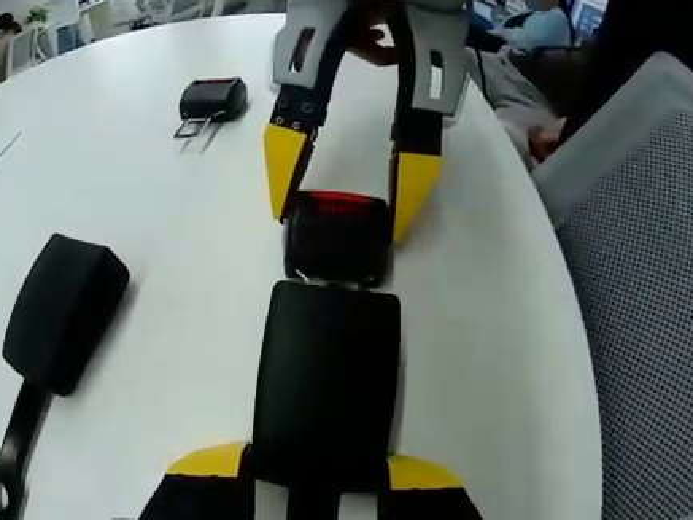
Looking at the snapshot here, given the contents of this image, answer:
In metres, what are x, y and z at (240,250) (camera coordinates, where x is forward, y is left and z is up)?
(0.176, 0.057, 0.006)

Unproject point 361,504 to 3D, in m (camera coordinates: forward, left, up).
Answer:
(0.110, -0.009, -0.098)

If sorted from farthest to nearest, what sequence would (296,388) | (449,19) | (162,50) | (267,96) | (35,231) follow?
1. (162,50)
2. (267,96)
3. (35,231)
4. (449,19)
5. (296,388)

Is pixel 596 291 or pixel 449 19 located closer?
pixel 449 19

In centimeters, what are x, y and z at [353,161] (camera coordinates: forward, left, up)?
(23.1, -0.6, 7.0)

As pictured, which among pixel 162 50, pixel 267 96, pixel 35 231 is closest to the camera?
pixel 35 231

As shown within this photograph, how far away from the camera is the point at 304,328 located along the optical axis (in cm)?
12.2

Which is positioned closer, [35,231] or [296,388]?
[296,388]

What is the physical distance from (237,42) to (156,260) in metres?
0.400

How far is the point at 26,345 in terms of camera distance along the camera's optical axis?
99 mm

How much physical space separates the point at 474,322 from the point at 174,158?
229mm

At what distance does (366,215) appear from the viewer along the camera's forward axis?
0.544 feet

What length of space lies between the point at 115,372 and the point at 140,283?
2.01 inches

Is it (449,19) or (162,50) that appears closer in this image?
(449,19)

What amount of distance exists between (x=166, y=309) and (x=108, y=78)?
1.348 feet

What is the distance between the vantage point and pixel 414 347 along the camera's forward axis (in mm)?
155

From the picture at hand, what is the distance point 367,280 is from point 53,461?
187 millimetres

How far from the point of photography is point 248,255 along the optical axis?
0.571 feet

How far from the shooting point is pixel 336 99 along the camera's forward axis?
0.943 ft

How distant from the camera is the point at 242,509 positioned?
63mm

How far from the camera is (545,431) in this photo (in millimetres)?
135

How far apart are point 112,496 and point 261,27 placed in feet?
2.045

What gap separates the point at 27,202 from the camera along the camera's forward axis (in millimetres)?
183
